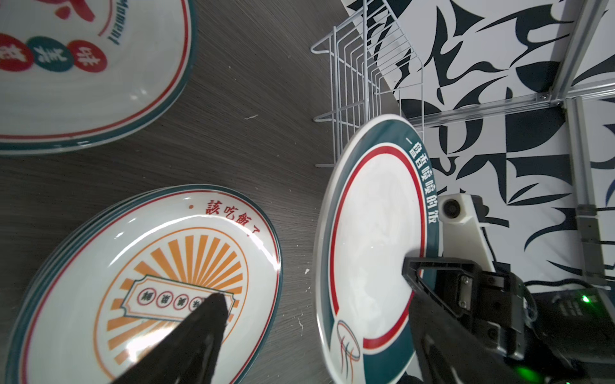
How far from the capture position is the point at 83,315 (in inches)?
5.11

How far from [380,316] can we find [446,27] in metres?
0.637

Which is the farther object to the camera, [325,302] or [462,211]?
[462,211]

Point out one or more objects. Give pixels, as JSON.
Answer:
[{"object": "green light", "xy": [585, 299]}]

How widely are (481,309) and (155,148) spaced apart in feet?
1.085

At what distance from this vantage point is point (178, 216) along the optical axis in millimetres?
170

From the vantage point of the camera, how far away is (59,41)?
0.421 ft

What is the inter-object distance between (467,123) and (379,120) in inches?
33.00

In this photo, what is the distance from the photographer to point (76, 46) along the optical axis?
134 mm

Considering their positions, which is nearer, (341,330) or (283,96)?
(341,330)

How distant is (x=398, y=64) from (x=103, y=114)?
69.8cm

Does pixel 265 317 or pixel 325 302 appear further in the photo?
pixel 265 317

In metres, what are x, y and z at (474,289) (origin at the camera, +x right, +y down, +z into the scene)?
(0.154, 0.093, 0.204)

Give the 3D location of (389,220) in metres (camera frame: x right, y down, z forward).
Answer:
(0.066, 0.029, 0.185)

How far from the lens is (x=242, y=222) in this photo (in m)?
0.214

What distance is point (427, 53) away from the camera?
23.44 inches

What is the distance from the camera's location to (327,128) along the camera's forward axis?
409 millimetres

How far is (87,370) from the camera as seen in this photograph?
13.0 centimetres
